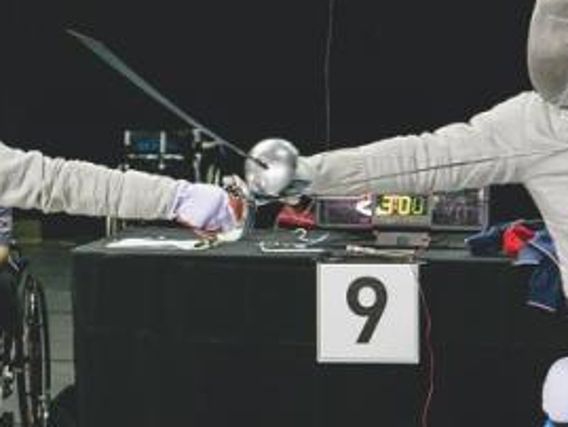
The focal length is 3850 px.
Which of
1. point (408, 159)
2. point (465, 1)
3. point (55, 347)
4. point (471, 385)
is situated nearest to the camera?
point (408, 159)

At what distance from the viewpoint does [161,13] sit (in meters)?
21.9

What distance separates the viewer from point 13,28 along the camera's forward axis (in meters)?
21.9

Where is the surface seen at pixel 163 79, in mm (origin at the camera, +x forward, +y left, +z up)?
(22253, 696, 775)

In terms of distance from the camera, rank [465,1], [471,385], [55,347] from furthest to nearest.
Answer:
[465,1]
[55,347]
[471,385]

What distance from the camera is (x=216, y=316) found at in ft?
34.9

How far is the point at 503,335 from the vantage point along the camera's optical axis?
10.3m

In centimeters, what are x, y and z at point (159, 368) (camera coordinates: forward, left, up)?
(1079, 35, -44)

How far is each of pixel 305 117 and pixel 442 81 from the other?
1.09 m

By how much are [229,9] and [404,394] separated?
11.4m

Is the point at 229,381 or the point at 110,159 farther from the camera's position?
the point at 110,159

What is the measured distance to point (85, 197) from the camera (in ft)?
25.1

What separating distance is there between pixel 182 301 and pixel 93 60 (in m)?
12.0

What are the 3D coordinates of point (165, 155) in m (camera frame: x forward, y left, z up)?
(21.45, 0.66, 0.32)

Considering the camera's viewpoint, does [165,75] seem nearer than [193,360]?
No

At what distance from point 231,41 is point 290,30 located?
0.46m

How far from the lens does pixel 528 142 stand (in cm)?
803

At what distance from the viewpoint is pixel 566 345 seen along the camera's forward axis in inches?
400

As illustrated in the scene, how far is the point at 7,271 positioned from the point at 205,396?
1.41 metres

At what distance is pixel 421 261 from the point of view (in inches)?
403

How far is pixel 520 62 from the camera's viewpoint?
20814mm

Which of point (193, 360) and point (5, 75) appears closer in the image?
point (193, 360)

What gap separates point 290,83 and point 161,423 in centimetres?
1118
